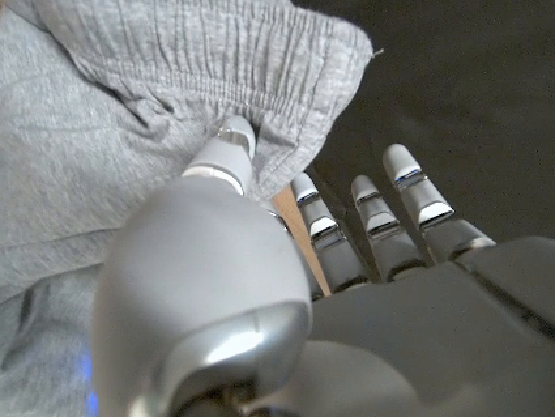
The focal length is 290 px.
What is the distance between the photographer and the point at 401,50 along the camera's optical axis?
28.3cm

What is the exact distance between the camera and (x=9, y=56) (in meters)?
0.130

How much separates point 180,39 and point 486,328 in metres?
0.131

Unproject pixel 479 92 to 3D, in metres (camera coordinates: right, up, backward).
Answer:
(0.200, 0.105, -0.295)

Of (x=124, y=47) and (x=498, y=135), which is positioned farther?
(x=498, y=135)

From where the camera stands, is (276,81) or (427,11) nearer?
(276,81)

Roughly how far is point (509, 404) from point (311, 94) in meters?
0.107

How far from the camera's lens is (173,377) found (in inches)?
1.87

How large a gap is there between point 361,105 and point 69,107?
28.6cm

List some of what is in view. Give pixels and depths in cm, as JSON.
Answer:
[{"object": "elastic waistband", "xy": [246, 50], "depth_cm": 12.0}]

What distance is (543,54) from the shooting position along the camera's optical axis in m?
0.259

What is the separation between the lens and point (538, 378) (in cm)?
4.8

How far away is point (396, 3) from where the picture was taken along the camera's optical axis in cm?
25.6

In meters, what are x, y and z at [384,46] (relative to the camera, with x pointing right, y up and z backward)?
(0.102, 0.141, -0.284)

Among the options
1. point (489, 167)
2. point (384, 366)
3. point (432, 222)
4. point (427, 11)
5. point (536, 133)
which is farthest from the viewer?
point (489, 167)

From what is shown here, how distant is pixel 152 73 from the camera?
0.124 meters

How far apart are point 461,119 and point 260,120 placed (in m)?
0.284

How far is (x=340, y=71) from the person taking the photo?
0.117 meters
